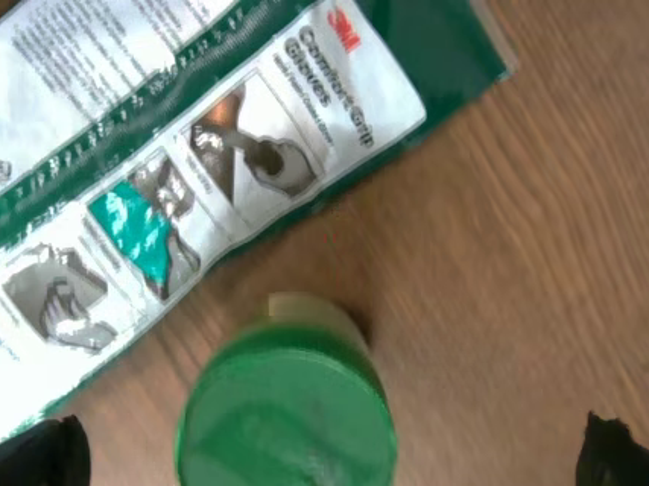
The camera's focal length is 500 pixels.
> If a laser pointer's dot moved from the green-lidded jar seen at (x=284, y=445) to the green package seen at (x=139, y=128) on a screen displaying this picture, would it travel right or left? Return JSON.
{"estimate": "left"}
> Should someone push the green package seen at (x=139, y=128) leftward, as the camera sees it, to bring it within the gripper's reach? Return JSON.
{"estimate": "no"}
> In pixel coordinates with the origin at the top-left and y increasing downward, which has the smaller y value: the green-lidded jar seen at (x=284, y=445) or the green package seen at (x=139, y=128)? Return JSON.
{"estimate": "the green package"}
